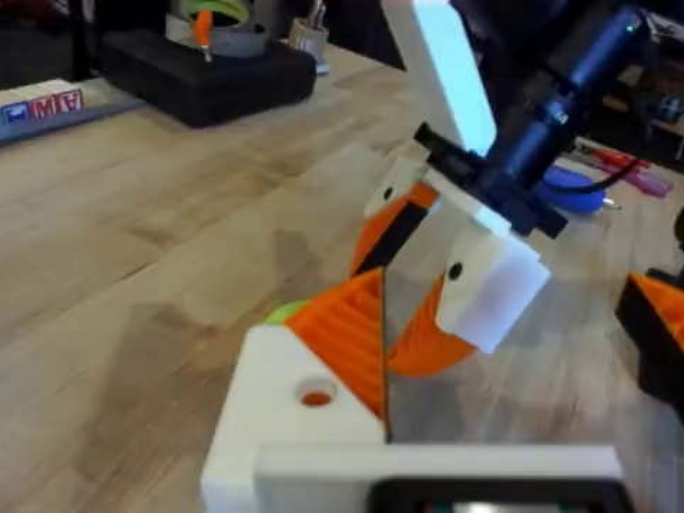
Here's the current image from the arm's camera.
Find the distance between the spot at pixel (651, 342) and the camera. -> Approximately 14.4 centimeters
What's the depth to the plain holder @ (308, 40)? -> Approximately 82.8 centimeters
From the camera's viewpoint, is the spot at pixel (264, 338) closer in than the spot at pixel (473, 275)? -> Yes
Please estimate how far the spot at pixel (651, 342) lies from the plain holder @ (308, 40). -> Approximately 78.8 centimeters
Please tell me the depth of the spot at pixel (54, 252) as seen from the camera. -> Approximately 41.2 centimeters
